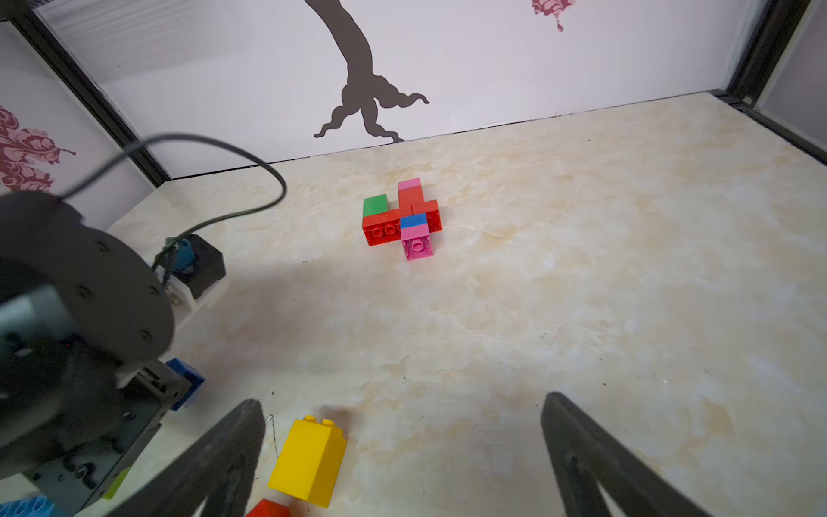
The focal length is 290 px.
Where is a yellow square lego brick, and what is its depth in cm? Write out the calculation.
Pixel: (308, 464)
Edge pixels: (283, 447), (339, 468)
Apparent size = √((339 - 283)² + (468 - 447)²) = 60 px
Physical size ≈ 4.2 cm
Depth = focal length × physical size / apparent size = 290 × 4.2 / 60 = 20.3 cm
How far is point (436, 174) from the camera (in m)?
0.460
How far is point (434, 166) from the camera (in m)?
0.478
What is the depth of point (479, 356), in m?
0.246
